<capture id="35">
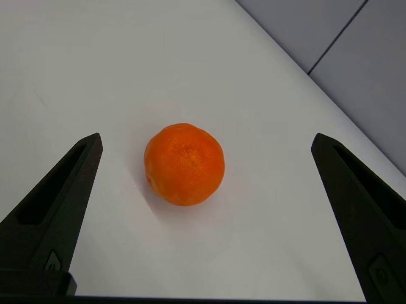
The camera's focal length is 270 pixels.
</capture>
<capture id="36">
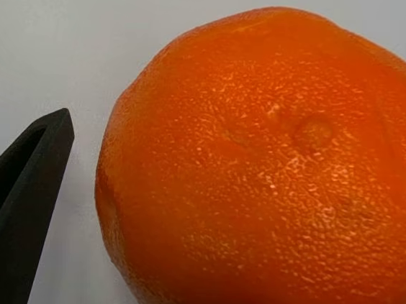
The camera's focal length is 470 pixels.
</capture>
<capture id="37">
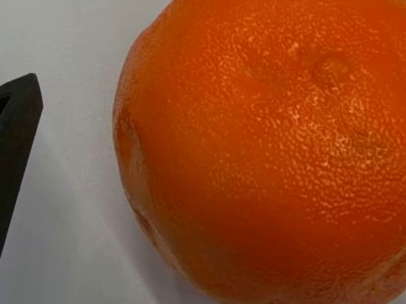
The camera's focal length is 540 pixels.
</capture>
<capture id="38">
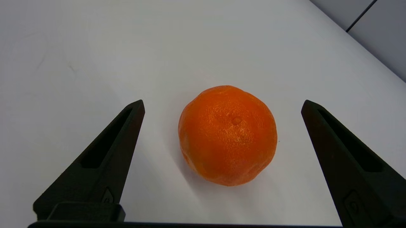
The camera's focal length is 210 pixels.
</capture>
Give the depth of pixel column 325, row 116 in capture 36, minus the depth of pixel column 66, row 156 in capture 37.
-9.0cm.
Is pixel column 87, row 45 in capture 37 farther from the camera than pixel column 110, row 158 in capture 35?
No.
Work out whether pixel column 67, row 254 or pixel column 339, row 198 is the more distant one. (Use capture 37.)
Pixel column 67, row 254.
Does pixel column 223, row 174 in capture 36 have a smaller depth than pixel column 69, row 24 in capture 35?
Yes.
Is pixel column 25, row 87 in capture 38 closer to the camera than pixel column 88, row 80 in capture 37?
No.
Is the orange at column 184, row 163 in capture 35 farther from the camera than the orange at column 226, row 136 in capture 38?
Yes.
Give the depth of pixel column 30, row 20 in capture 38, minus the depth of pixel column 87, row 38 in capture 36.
8.1cm.
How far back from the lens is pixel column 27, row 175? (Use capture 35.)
26.3cm.
